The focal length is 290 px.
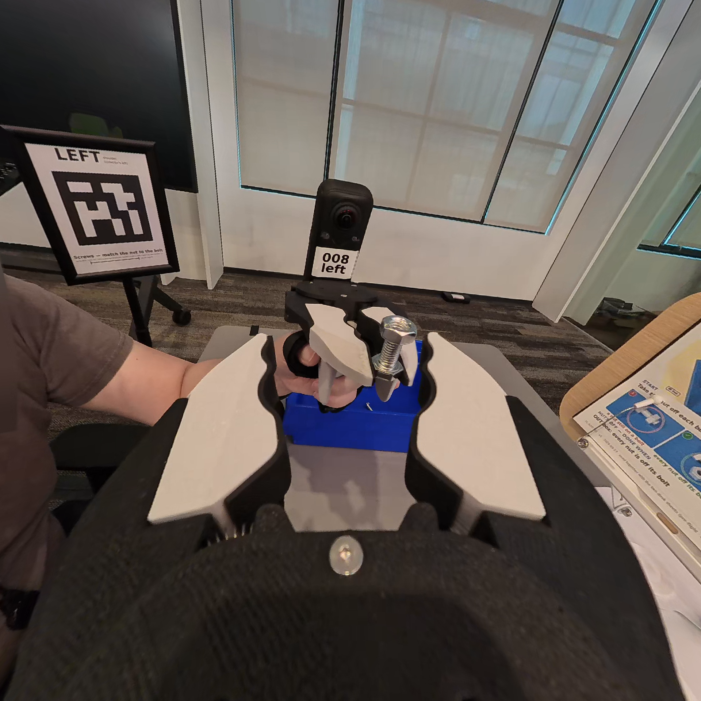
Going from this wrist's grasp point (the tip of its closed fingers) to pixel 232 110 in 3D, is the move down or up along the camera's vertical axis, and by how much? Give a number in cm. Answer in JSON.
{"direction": "up", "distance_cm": 176.4}

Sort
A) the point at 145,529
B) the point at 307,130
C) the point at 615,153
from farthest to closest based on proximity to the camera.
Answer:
the point at 615,153 → the point at 307,130 → the point at 145,529

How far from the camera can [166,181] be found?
1.14 meters

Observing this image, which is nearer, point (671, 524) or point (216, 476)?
point (216, 476)

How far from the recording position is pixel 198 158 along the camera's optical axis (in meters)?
2.02

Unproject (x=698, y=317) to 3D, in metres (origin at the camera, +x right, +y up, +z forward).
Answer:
(0.392, 0.038, 0.331)

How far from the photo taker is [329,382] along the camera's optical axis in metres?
0.19

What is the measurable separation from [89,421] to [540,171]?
3.72 metres

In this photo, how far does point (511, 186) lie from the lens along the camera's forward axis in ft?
8.94

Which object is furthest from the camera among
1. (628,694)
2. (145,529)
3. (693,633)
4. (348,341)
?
(693,633)

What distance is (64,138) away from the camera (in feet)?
1.92

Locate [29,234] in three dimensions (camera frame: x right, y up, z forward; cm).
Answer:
(-262.4, 94.9, 240.1)

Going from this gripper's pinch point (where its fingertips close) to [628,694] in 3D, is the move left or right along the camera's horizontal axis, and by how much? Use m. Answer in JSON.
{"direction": "right", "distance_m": 0.037}

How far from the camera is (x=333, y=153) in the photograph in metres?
2.44

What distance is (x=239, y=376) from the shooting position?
99mm

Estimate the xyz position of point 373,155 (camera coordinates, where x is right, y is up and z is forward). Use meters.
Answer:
(0.196, 1.647, 2.487)

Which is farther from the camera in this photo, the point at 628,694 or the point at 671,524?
the point at 671,524

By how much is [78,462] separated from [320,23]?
2.89 meters

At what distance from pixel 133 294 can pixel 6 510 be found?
655mm

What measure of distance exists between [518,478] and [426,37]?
3121mm

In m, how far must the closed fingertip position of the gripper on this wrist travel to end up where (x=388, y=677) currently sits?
0.12

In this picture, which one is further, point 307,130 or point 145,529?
point 307,130

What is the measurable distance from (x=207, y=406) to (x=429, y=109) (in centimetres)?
306.2

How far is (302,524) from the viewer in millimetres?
376

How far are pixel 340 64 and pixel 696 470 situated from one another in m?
2.92

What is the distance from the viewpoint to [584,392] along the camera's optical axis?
0.41 metres

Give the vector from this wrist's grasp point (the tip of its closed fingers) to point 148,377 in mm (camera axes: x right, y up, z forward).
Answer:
(-272, -43, 252)
